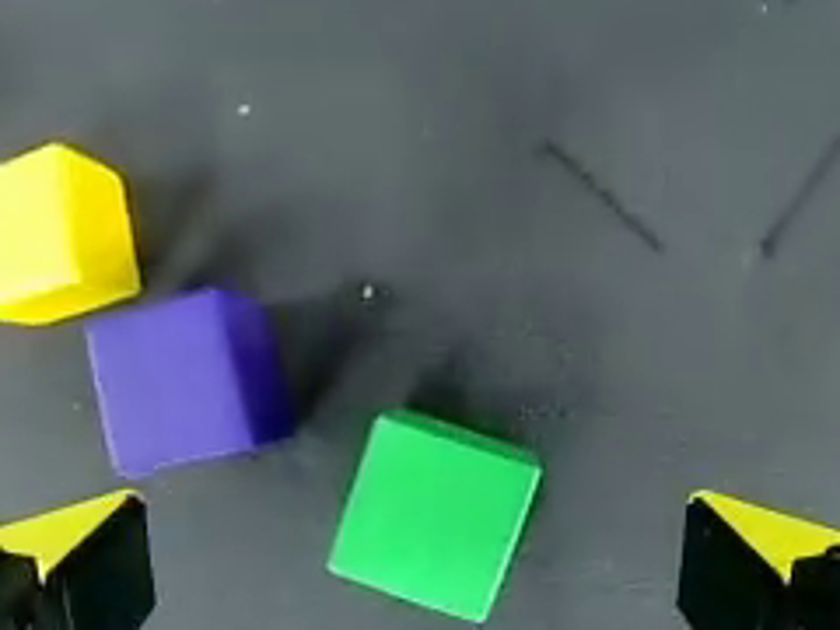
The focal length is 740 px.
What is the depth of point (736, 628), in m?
0.083
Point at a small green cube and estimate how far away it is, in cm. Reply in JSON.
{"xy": [435, 512], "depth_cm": 11.8}
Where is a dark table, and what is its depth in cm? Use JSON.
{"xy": [775, 61], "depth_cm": 15.9}
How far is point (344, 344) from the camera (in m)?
0.155
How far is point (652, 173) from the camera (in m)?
0.156
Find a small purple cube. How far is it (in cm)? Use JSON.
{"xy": [187, 379], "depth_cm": 12.6}
